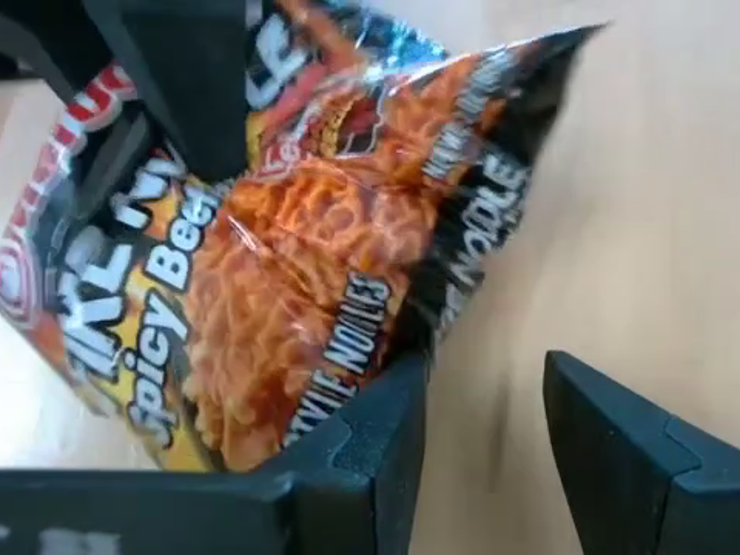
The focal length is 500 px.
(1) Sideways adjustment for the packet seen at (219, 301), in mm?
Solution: 57 mm left
